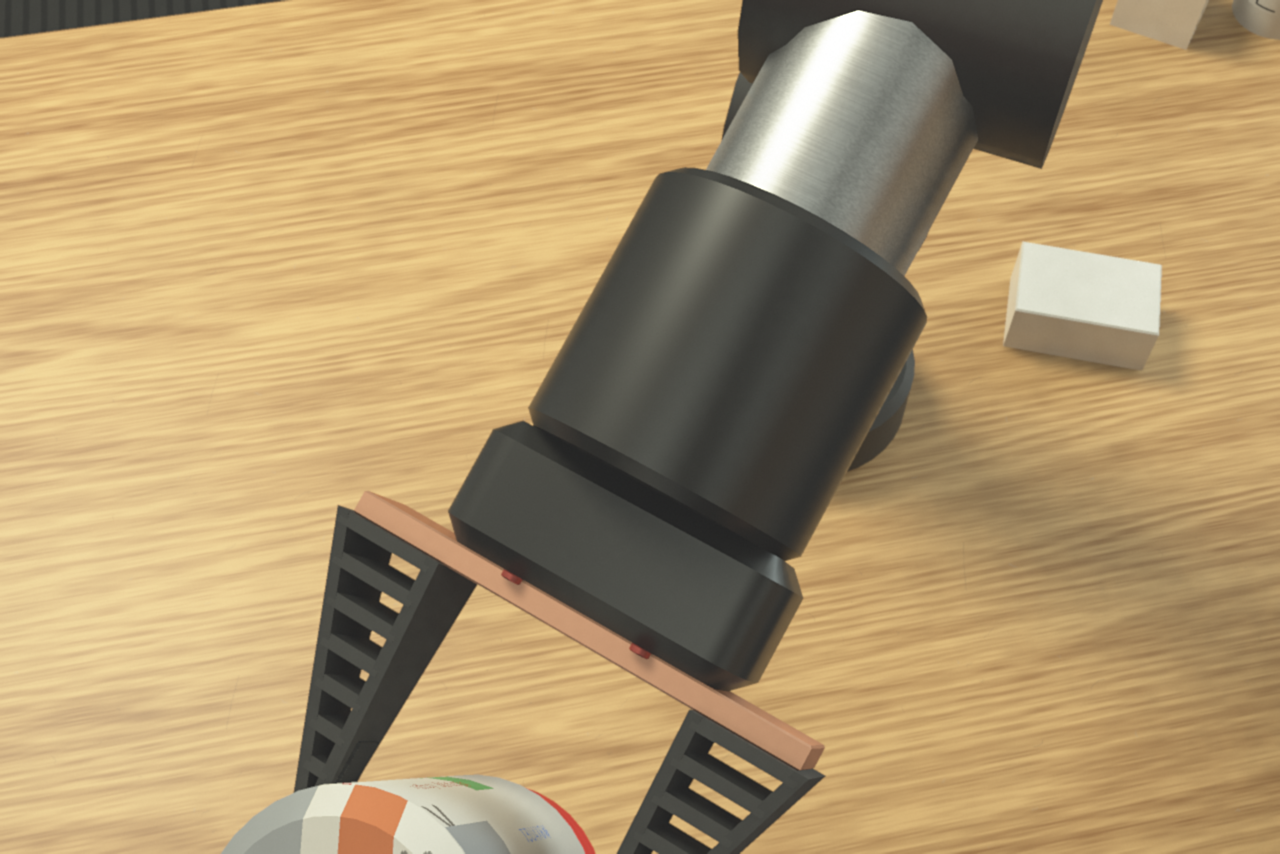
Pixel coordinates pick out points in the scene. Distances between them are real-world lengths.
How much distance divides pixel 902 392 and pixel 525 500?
0.34 metres

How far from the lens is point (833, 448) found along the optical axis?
12.97 inches

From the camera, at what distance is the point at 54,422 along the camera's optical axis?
674 mm

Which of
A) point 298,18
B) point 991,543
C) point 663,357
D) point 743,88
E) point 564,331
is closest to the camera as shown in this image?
point 663,357

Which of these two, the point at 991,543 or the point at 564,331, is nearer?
the point at 991,543

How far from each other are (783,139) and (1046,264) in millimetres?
391

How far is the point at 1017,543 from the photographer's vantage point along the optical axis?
2.109 feet

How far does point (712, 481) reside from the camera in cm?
31.5

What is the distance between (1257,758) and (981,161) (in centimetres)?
32.2

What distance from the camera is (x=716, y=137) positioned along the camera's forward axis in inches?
30.44

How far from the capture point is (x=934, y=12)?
0.33 m

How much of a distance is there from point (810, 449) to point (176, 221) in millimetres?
502

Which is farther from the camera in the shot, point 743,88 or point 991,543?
point 991,543

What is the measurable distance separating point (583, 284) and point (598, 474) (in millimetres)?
389

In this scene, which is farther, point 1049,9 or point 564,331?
point 564,331

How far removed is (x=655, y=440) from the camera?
0.32m

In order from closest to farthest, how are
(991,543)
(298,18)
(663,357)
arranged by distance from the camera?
(663,357) < (991,543) < (298,18)

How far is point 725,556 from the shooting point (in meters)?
0.33

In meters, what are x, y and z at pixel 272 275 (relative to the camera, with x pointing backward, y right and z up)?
(-0.721, -0.174, 0.072)

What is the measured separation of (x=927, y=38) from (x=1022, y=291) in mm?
369

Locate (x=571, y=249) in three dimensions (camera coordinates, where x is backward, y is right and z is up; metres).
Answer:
(-0.731, -0.033, 0.085)

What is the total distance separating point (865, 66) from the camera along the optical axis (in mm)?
331

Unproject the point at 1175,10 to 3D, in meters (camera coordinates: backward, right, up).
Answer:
(-0.796, 0.280, 0.218)
